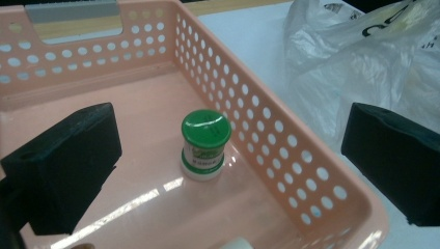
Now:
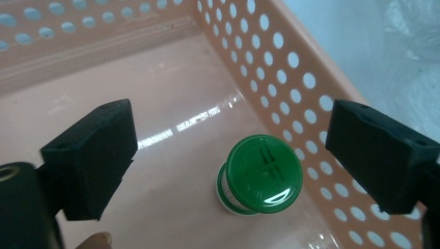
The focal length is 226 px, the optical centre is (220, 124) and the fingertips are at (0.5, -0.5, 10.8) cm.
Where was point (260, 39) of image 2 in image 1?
[210, 63]
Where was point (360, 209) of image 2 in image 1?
[288, 172]
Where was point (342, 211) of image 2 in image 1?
[281, 182]
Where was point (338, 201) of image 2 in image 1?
[277, 175]
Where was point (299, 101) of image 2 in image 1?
[233, 94]
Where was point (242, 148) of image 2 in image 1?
[192, 118]
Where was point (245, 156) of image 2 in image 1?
[194, 120]
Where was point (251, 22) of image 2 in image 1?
[204, 53]
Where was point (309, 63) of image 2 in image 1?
[234, 69]
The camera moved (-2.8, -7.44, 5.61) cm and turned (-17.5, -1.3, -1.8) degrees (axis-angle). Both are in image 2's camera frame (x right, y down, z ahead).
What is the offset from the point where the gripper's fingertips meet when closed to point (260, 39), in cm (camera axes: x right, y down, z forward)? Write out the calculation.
In image 1: (210, 63)
Lens distortion: small
Without the rotation = (210, 63) rotated by (17.5, 1.3, 1.8) degrees = (217, -21)
Shift in y = -21 - 39 = -60 px
Pixels from centre = -21 - 124 = -145 px
Depth = (focal length × move down - pixels from centre × move ahead) / shift = (226 × (-7.44) - (-145) × 5.61) / (-60) = (-1681.44 - (-813.45)) / (-60) = -867.99 / (-60) = 14.5 cm
Right of the camera = (x - centre x) × depth / focal length = (260 - 220) × 14.5 / 226 = 2.6 cm
Down from the camera = (y - centre y) × depth / focal length = (39 - 124) × 14.5 / 226 = -5.5 cm
From the fingertips = (right, down, depth) - fingertips = (2.6, -5.5, 14.5) - (0.5, -0.5, 10.8) = (2.1, -5.0, 3.7) cm
Would the fingertips close on that exact spot? no
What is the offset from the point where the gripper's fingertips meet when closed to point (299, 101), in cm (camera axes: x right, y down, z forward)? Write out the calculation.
In image 1: (233, 94)
Lens distortion: small
Without the rotation = (233, 94) rotated by (17.5, 1.3, 1.8) degrees = (242, 19)
Shift in y = 19 - 101 = -82 px
Pixels from centre = 19 - 124 = -105 px
Depth = (focal length × move down - pixels from centre × move ahead) / shift = (226 × (-7.44) - (-105) × 5.61) / (-82) = (-1681.44 - (-589.05)) / (-82) = -1092.39 / (-82) = 13.3 cm
Right of the camera = (x - centre x) × depth / focal length = (299 - 220) × 13.3 / 226 = 4.6 cm
Down from the camera = (y - centre y) × depth / focal length = (101 - 124) × 13.3 / 226 = -1.4 cm
From the fingertips = (right, down, depth) - fingertips = (4.6, -1.4, 13.3) - (0.5, -0.5, 10.8) = (4.1, -0.9, 2.5) cm
Would the fingertips close on that exact spot? no
